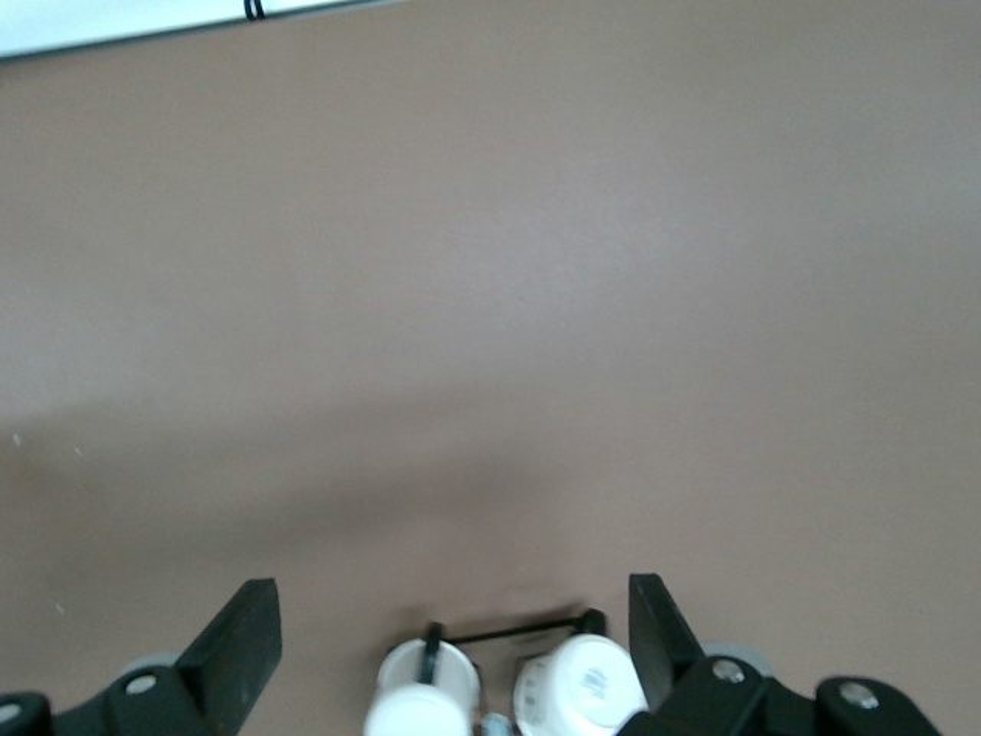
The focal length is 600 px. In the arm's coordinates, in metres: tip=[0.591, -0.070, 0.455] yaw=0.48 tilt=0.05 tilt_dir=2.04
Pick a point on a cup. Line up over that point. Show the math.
Cup: pixel (426, 696)
Going straight down, the gripper lands at: (479, 398)
Error right in the image: about -0.045 m
Error up in the image: about -0.234 m
Image right, in the arm's axes = (cos(yaw), sin(yaw)) = (cos(0.48), sin(0.48)) = (0.887, 0.462)
Image up, in the arm's axes = (-sin(yaw), cos(yaw)) = (-0.462, 0.887)
Move = error right * image right + error up * image up = -0.045 * (0.887, 0.462) + (-0.234) * (-0.462, 0.887) = (0.068, -0.228) m
New position = tip + move = (0.591, -0.070) + (0.068, -0.228) = (0.659, -0.298) m
Length of the move = sqrt(0.068^2 + (-0.228)^2) = 0.238 m
Lined up already (within 0.02 m)? 0.238 >= 0.02, so no
